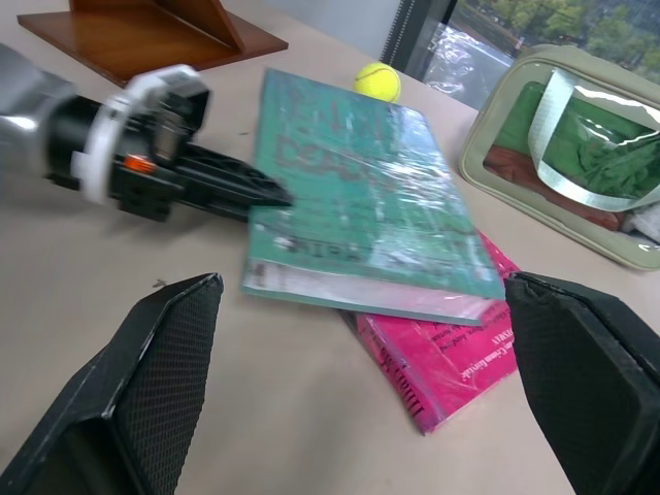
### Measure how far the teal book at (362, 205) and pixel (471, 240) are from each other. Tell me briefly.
Around 7.9 cm.

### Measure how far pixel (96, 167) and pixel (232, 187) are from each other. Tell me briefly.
Around 7.0 cm.

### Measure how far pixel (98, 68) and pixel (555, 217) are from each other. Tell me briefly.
Around 47.6 cm.

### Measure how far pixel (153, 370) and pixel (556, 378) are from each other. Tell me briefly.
Around 7.2 cm.

